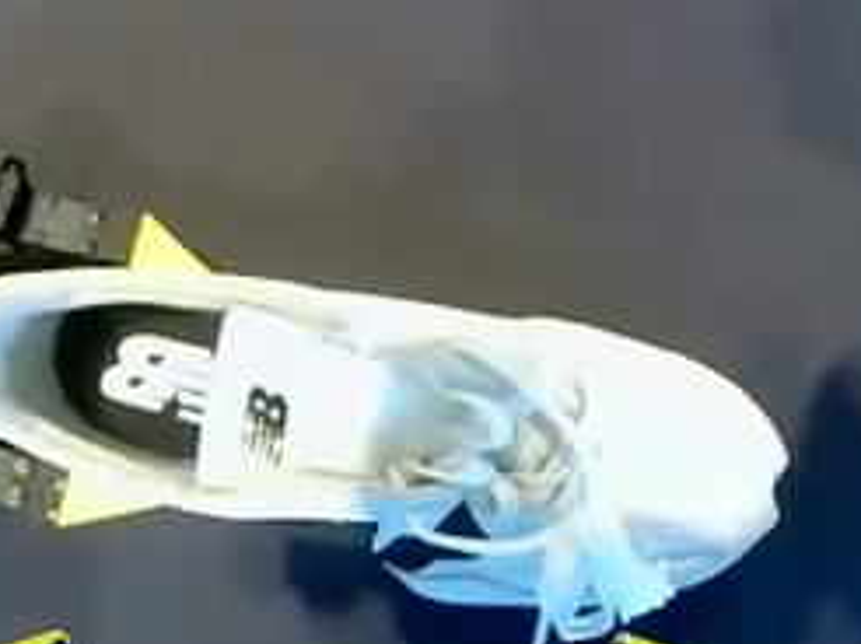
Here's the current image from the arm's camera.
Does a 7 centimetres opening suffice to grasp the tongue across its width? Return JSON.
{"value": true}
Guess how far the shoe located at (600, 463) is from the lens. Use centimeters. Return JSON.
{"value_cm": 21.5}
